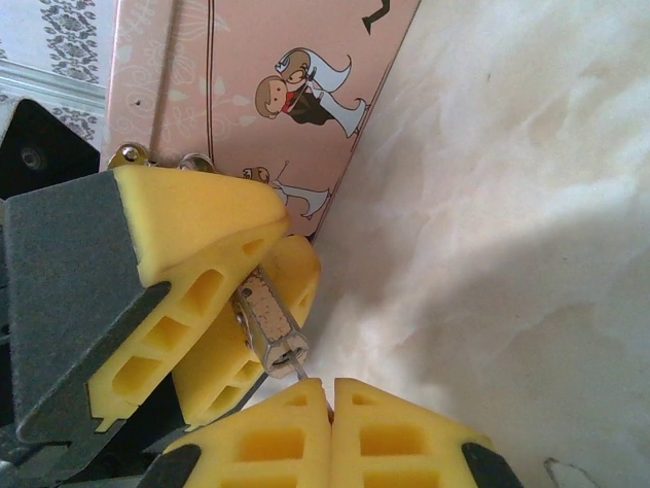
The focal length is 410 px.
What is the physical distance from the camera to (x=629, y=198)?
2.60 inches

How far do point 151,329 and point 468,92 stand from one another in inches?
3.74

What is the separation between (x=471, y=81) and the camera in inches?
4.08

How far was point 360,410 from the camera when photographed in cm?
7.4

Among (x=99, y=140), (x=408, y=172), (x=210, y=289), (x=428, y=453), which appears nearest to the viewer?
(x=428, y=453)

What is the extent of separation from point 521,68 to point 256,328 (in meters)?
0.087

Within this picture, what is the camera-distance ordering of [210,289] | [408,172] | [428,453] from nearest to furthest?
[428,453] → [210,289] → [408,172]

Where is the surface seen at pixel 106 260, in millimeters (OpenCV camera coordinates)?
(-43, 3, 79)

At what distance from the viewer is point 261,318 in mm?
102

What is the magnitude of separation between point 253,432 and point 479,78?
0.096m

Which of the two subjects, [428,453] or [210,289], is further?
[210,289]

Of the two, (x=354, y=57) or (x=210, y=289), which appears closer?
(x=210, y=289)

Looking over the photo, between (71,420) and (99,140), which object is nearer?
(71,420)

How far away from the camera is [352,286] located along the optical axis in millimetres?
144

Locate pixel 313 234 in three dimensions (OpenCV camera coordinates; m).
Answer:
(-0.005, -0.004, 0.178)

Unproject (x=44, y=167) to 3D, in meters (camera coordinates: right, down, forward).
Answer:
(-0.102, -0.028, 0.146)

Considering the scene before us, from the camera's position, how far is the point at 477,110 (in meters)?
0.100

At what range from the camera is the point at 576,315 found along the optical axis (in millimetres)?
71

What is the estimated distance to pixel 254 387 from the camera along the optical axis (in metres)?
0.134

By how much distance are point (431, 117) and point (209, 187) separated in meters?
0.066

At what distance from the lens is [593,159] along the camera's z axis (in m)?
0.072

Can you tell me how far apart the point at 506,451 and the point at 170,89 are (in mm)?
126

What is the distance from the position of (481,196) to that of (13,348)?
10.2 cm
